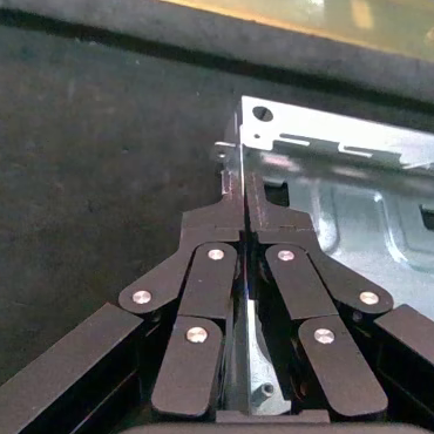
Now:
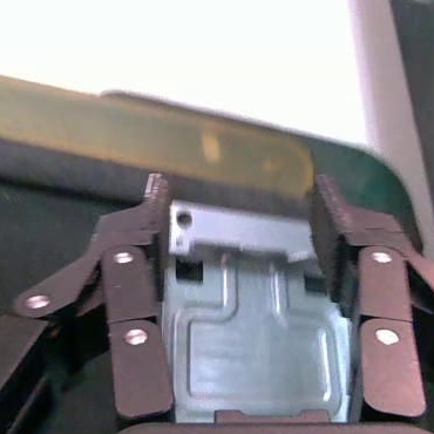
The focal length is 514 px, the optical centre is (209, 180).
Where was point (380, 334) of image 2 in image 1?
on the gripper
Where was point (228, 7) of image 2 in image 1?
out of view
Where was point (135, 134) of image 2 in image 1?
out of view
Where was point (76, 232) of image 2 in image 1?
[219, 104]
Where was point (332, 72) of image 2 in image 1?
out of view
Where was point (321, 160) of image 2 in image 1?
out of view
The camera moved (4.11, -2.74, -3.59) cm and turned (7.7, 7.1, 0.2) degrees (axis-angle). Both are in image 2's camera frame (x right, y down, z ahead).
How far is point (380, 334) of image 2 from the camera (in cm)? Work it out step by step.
Match in image 1: it moves with the camera, so can't triangulate
Depth by eye: about 9.2 cm
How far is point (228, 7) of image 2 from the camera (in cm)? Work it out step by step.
Match in image 1: out of view, so can't triangulate
Depth by eye: about 42.2 cm
